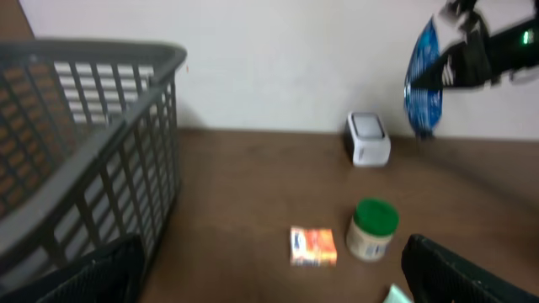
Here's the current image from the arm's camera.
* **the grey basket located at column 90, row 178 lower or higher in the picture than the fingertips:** Higher.
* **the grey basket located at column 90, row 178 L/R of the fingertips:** Left.
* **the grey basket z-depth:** 20.1 centimeters.
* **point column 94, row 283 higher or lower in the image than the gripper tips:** Lower.
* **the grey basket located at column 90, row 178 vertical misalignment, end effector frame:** 3.4 centimeters down.
